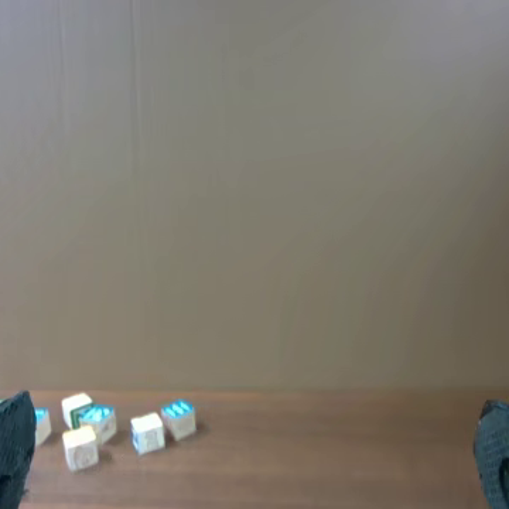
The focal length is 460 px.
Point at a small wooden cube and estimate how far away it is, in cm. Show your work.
Pixel: (180, 416)
Opposite edges: (174, 403), (187, 436)
Size in pixels = √((187 − 174)² + (436 − 403)²) = 35 px
Actual size ≈ 4.1 cm
Distance from the camera = focal length × actual size ÷ size in pixels = 460 × 4.1 ÷ 35 = 53.9 cm
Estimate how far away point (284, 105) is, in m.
0.567
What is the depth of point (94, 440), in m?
0.496
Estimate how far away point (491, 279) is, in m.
0.589
